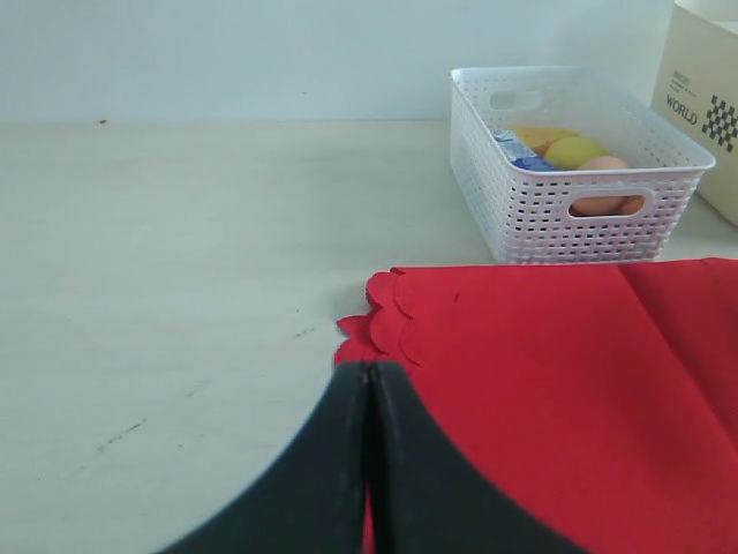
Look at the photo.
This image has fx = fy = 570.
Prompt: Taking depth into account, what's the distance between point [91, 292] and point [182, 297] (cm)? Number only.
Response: 7

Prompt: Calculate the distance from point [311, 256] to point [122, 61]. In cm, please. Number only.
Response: 35

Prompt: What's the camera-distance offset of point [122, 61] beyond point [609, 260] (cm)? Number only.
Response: 18

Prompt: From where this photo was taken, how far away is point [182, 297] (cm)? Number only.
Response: 41

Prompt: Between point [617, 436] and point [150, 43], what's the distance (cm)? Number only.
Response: 57

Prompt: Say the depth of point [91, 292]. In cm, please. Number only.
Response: 41

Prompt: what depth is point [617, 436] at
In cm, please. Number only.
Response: 31

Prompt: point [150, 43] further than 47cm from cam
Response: Yes.

